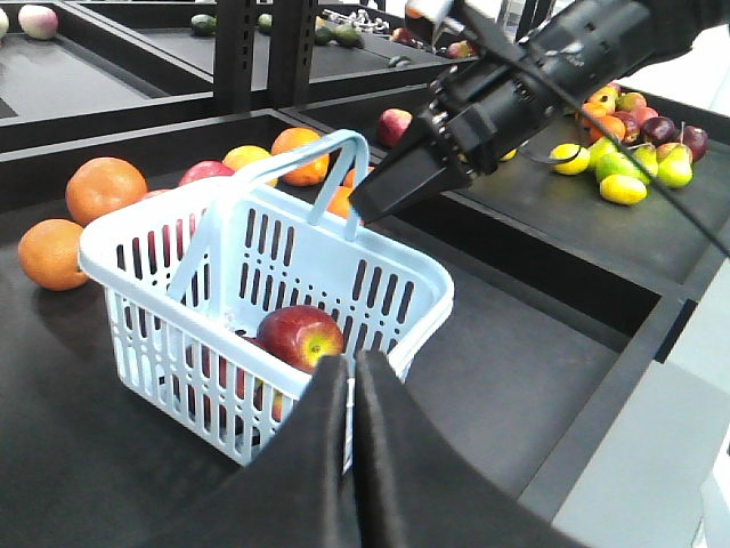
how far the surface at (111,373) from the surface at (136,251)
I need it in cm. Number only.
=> 12
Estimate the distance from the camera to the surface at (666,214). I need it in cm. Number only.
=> 106
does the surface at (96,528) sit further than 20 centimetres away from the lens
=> yes
